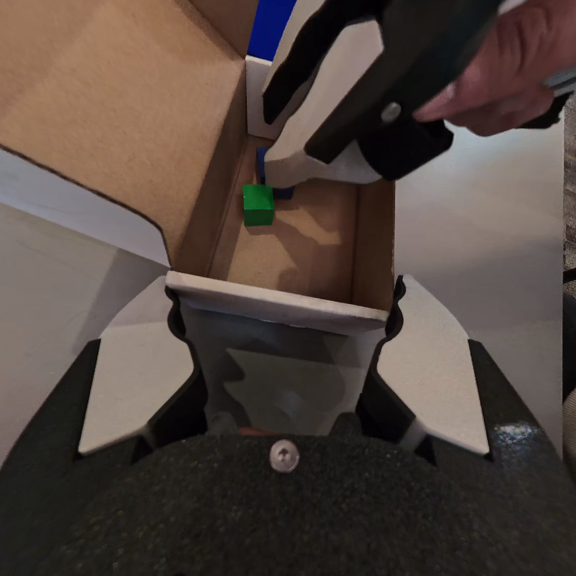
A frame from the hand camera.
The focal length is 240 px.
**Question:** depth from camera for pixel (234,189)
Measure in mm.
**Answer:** About 183 millimeters

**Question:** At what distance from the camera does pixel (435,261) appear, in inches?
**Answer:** About 7.5 inches

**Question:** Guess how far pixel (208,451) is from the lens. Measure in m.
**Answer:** About 0.049 meters

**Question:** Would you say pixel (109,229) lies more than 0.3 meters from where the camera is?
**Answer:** No

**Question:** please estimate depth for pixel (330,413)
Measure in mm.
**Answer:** About 143 millimeters

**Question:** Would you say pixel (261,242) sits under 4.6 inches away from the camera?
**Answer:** No

